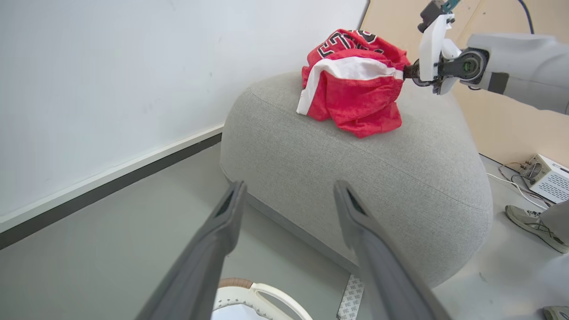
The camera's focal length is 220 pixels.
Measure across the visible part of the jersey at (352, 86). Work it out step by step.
True size ≈ 18.4 cm
Edge pixels: (347, 131), (360, 31)
Apparent size = √((360 − 347)² + (131 − 31)²) = 101 px
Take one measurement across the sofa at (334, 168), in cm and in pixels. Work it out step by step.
True size ≈ 53.6 cm
Edge pixels: (220, 148), (491, 196)
Apparent size = √((491 − 220)² + (196 − 148)²) = 275 px
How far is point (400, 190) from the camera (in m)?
0.35
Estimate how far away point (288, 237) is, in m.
0.58
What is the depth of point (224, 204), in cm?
9.2
